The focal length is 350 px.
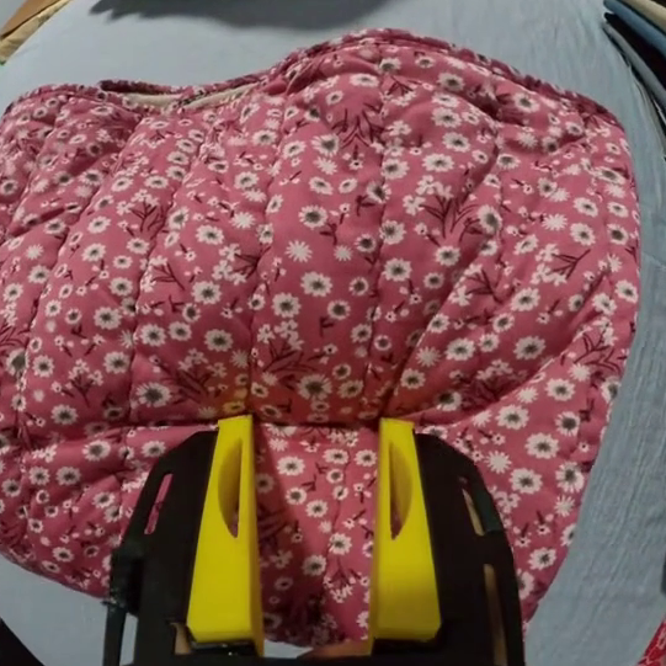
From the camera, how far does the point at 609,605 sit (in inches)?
5.81

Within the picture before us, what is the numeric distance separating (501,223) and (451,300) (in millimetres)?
38

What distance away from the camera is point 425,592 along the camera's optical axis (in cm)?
5.5

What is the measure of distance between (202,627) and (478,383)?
0.115 metres

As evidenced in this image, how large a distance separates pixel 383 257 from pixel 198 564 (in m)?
0.107

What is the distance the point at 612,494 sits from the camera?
164 mm

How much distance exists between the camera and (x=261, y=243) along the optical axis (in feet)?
0.394

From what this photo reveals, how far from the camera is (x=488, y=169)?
0.124 meters

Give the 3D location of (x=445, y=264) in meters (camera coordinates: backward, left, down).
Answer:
(-0.118, -0.038, -0.025)

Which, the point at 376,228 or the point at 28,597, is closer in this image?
the point at 376,228

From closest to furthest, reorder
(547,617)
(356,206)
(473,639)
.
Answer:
1. (473,639)
2. (356,206)
3. (547,617)

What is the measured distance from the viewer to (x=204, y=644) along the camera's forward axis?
4.4cm

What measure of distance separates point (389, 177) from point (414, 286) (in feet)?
0.134

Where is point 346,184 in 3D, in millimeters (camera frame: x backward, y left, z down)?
(-121, -5, -53)

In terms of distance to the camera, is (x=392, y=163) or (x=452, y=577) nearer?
(x=452, y=577)

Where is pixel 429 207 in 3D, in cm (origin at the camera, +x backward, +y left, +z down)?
(-11.9, -3.3, -4.5)

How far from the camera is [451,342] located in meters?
0.120

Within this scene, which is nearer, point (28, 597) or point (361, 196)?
point (361, 196)

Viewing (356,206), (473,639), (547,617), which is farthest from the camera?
(547,617)

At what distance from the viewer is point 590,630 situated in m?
0.145

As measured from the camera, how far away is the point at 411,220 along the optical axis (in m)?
0.119

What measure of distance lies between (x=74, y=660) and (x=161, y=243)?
0.385m
